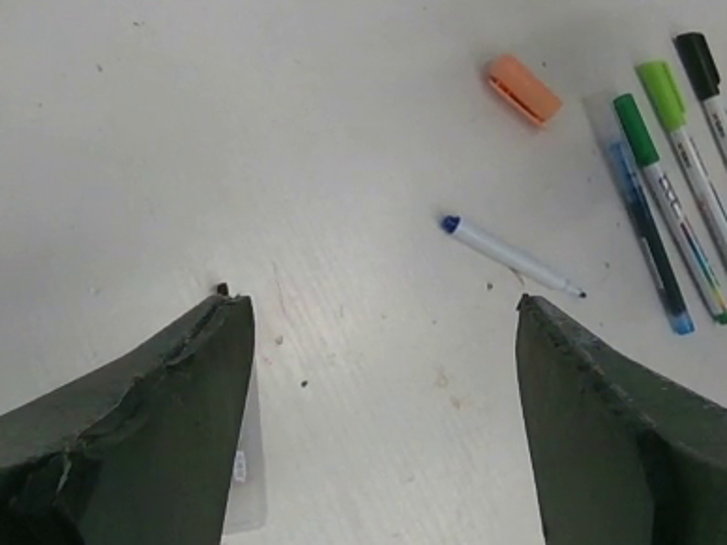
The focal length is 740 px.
If the gripper and the orange cap at [512, 79] were listed in the camera's left-to-right order, would the orange cap at [512, 79] come last? yes
Suppose you stand behind the camera facing the same way. Which shoulder, left or right, is the orange cap at [512, 79] closer to? right
